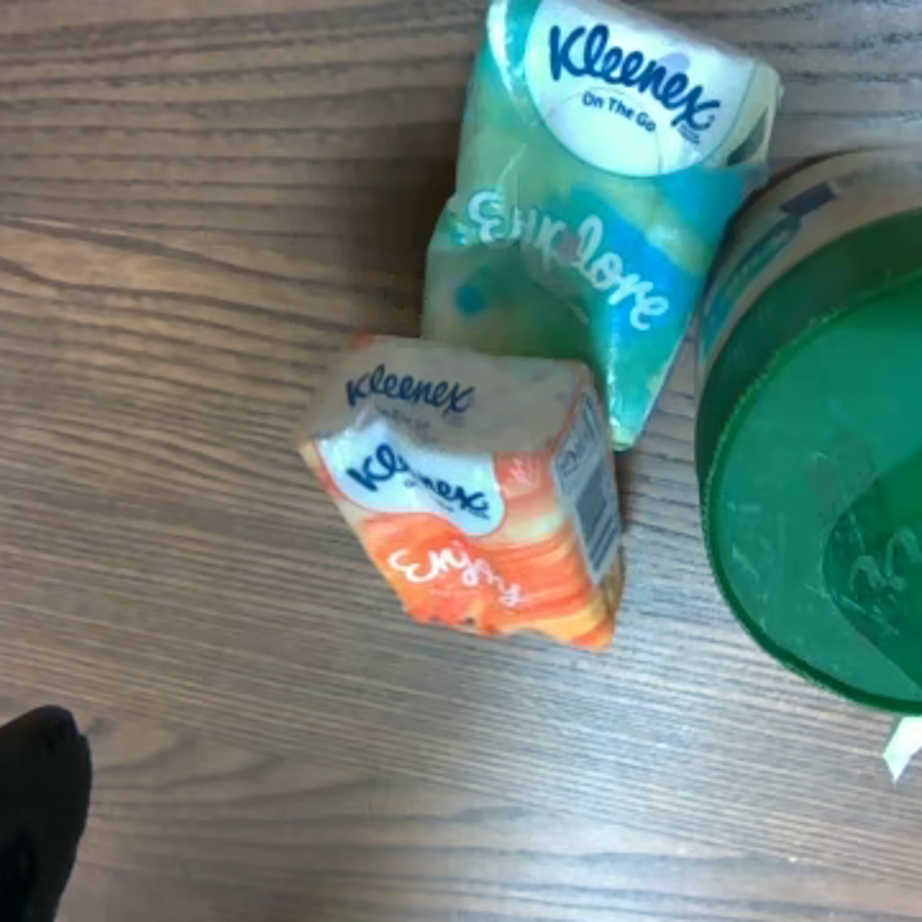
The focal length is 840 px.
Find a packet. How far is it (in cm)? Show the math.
Position in the image: (618, 124)
Edge pixels: (459, 163), (709, 261)
Size in the image = √((709 − 459)² + (261 − 163)²) = 269 px
Real size ≈ 4.8 cm
Depth = focal length × real size / size in the image = 840 × 4.8 / 269 = 15.0 cm
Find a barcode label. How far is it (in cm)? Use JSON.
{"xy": [585, 472], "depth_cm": 15.8}
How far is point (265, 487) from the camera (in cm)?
22.1
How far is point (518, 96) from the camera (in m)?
0.141
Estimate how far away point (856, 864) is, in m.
0.244
